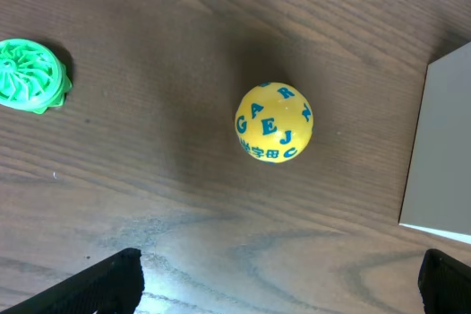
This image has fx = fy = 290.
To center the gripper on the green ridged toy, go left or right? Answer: Confirmed: left.
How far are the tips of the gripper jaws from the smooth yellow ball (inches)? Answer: Something like 5.4 inches.
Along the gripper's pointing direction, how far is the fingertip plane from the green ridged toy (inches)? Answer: 5.7 inches along the approach axis.
